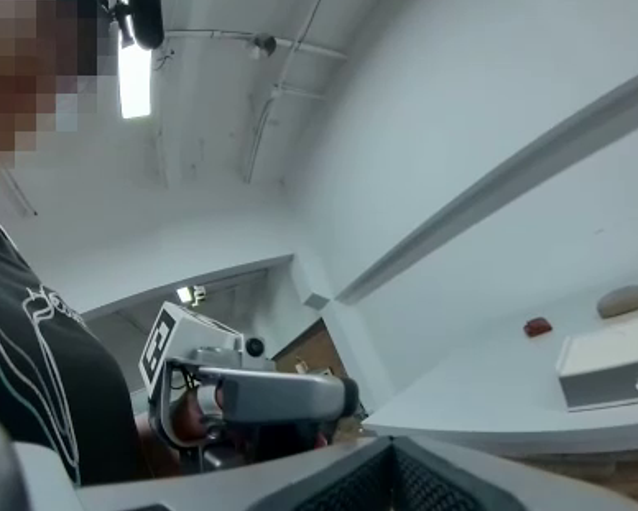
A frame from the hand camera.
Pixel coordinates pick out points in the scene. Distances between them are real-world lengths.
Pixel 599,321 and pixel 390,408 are 69.2 cm apart.
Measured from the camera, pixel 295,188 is 286.0 cm away.
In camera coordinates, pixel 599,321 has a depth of 38.5 cm.
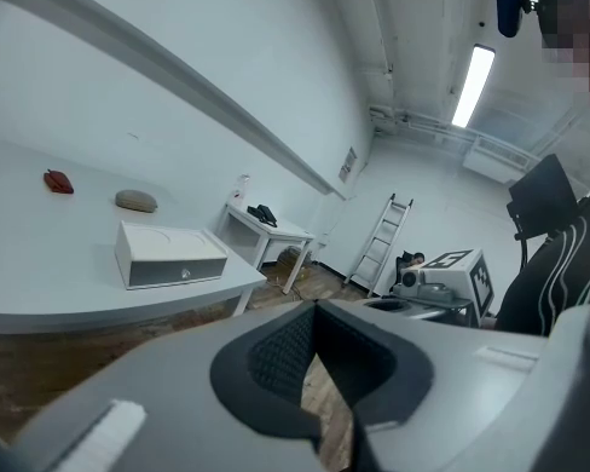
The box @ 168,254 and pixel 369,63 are 280.7 cm apart.
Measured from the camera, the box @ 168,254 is 35.5 cm away.
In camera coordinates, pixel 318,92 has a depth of 153.4 cm.
